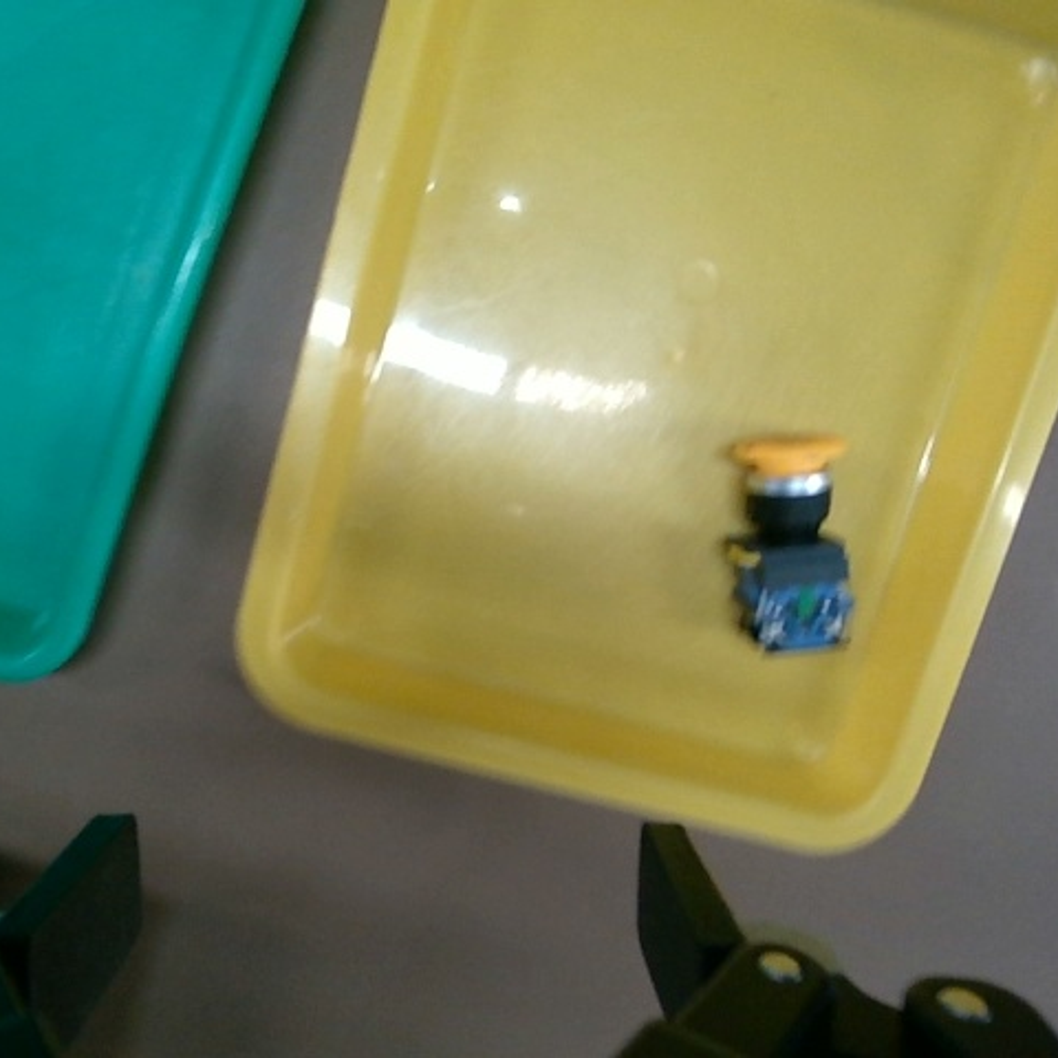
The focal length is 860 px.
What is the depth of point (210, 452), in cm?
32.6
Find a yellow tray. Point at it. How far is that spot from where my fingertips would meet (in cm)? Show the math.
Where the fingertips would meet: pixel (397, 843), depth ~ 16.4 cm
Yellow tray: pixel (646, 232), depth ~ 31.8 cm
Ahead = object depth - fingertip depth = 31.8 - 16.4 = 15.4 cm
Right of the fingertips ~ 8.3 cm
Down from the fingertips ~ -17.2 cm
Distance = sqrt(ahead**2 + right**2 + down**2) = sqrt(15.4**2 + 8.3**2 + (-17.2)**2) = 24.5 cm
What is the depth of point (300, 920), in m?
0.354
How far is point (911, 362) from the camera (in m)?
0.328
